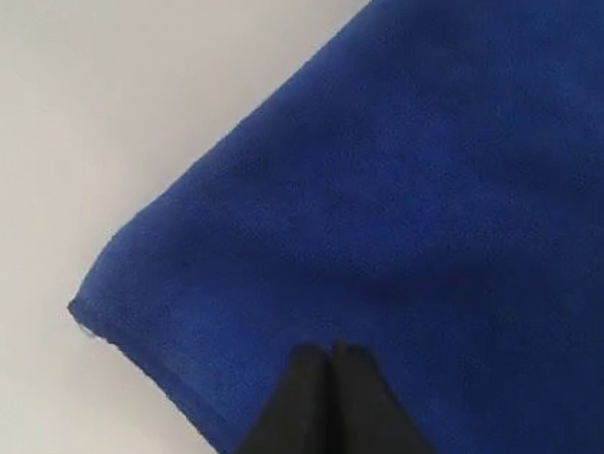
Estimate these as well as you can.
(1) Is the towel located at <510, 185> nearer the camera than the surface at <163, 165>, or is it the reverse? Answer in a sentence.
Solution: The nearer one is the towel located at <510, 185>.
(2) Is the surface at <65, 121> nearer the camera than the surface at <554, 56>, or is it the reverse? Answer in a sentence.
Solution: The nearer one is the surface at <554, 56>.
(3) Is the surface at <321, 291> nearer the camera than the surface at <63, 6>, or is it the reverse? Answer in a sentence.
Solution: The nearer one is the surface at <321, 291>.
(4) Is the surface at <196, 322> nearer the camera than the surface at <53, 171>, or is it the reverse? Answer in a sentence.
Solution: The nearer one is the surface at <196, 322>.
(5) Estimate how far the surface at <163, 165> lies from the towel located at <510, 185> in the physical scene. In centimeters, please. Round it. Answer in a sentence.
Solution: That's roughly 14 cm.
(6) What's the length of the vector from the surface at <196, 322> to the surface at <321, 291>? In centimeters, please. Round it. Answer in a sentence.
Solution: That's roughly 4 cm.
